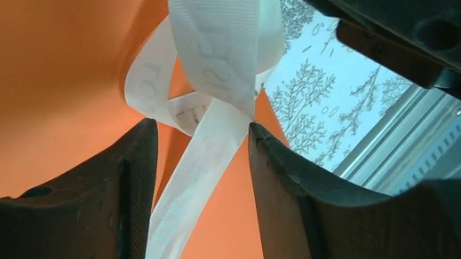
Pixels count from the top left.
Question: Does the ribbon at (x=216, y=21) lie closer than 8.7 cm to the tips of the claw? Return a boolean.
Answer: True

